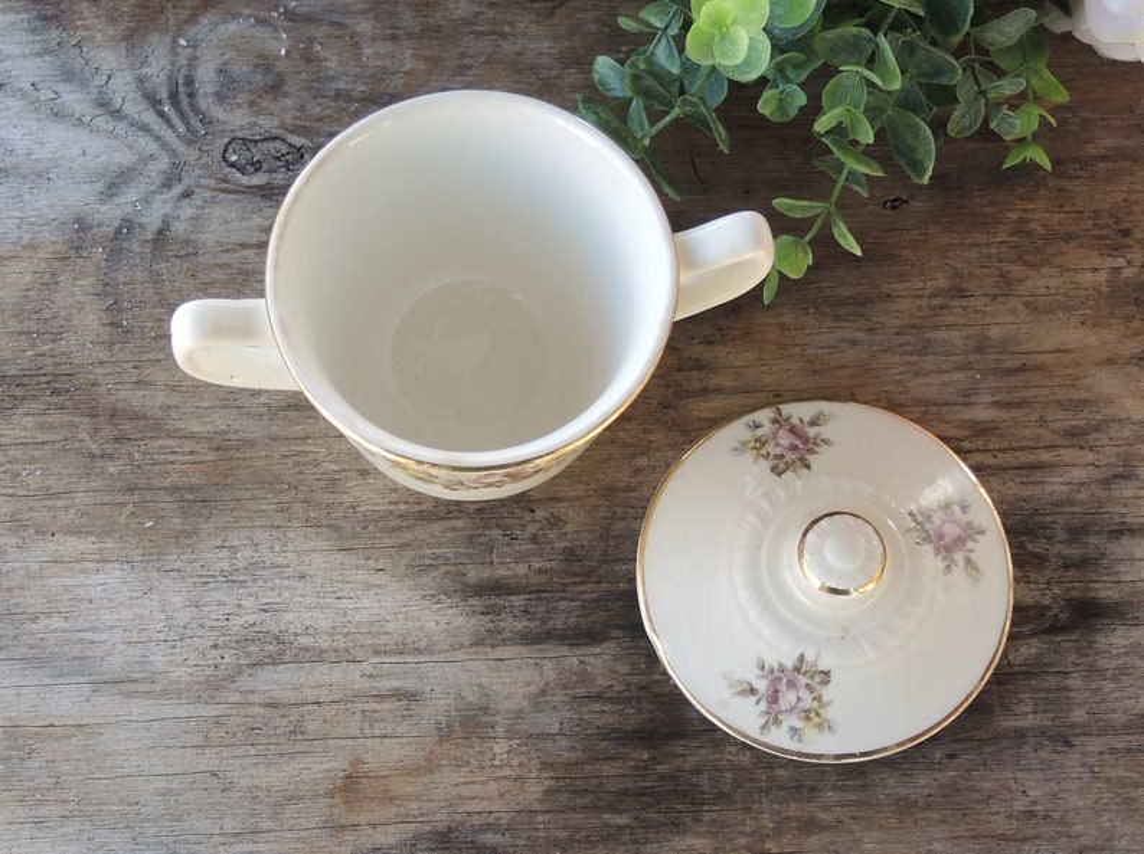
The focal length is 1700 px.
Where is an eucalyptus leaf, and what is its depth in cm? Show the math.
Position in the image: (911, 144)
Opposite edges: (894, 107), (927, 182)
Size in the image = √((927 − 894)² + (182 − 107)²) = 82 px
Actual size ≈ 2.2 cm
Depth = focal length × actual size / size in the image = 1700 × 2.2 / 82 = 45.6 cm
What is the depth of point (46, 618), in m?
0.46
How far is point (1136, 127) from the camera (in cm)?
49.7
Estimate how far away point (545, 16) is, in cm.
49.9
